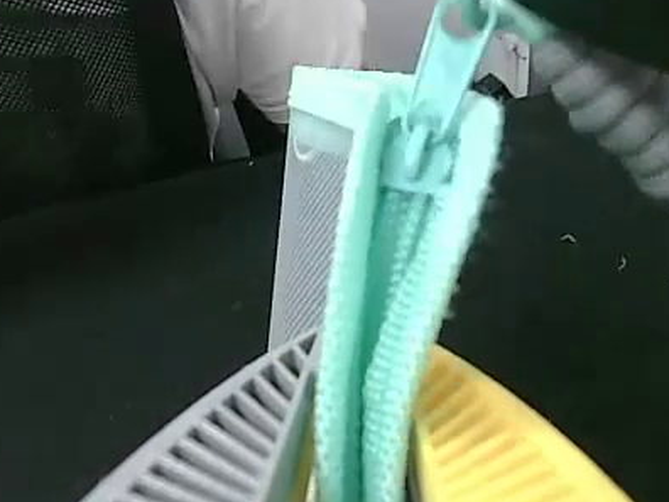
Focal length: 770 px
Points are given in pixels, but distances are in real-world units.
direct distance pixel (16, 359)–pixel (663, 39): 37.4 cm
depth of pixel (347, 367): 10.7 cm
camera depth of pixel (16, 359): 39.8 cm
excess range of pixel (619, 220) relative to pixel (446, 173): 30.5 cm
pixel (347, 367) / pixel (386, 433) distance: 1.0 cm
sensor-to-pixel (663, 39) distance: 8.9 cm
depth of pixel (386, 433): 10.4 cm
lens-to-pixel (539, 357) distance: 35.5 cm
